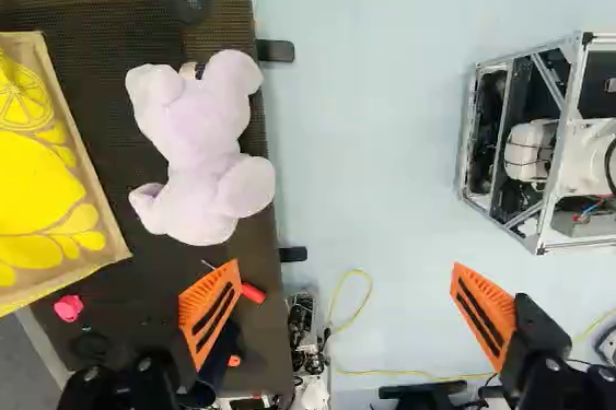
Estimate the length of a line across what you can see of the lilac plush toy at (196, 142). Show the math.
Actual size ~ 26.3 cm
Edge pixels: (186, 66), (210, 245)
Size in the image = sqrt((210 - 186)**2 + (245 - 66)**2) = 181 px
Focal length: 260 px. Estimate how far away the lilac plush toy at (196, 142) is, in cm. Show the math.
Depth = focal length * actual size / size in the image = 260 * 26.3 / 181 = 37.8 cm
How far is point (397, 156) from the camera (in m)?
1.149
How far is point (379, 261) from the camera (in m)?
1.346
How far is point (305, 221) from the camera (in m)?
1.238
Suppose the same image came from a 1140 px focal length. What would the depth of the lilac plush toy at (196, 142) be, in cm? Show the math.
Depth = focal length * actual size / size in the image = 1140 * 26.3 / 181 = 165.6 cm
